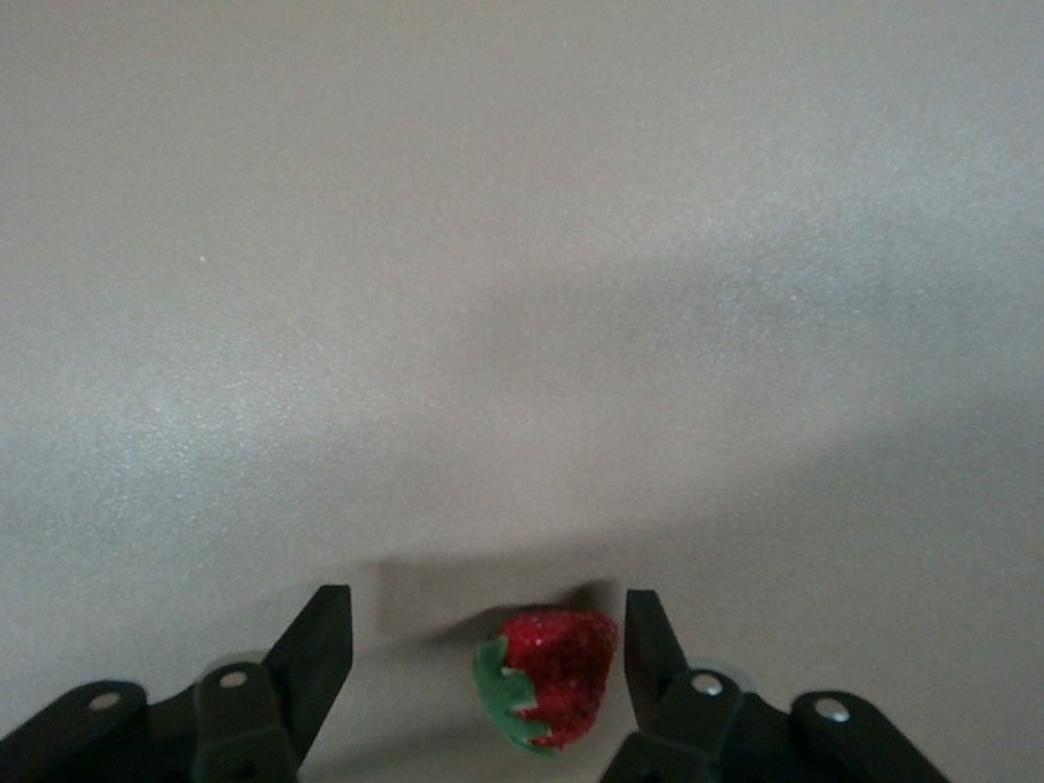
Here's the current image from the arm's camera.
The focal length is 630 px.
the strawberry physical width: 0.03 m
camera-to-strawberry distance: 0.14 m
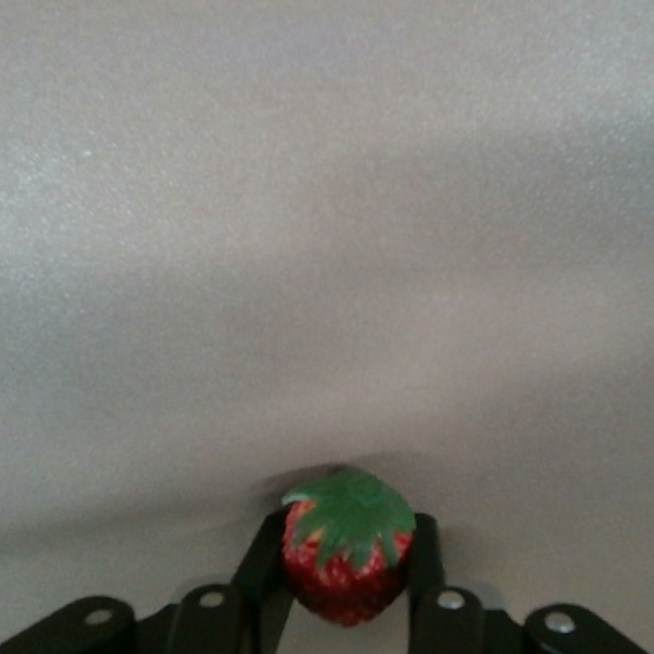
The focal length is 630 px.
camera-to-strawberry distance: 0.13 m
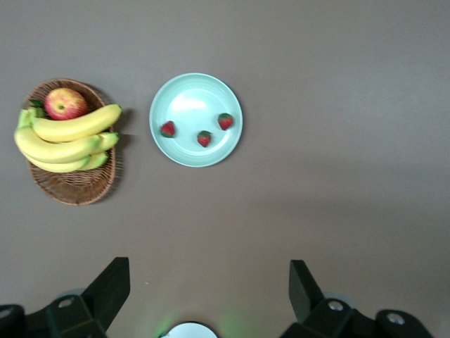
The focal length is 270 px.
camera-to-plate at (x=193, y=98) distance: 0.59 m
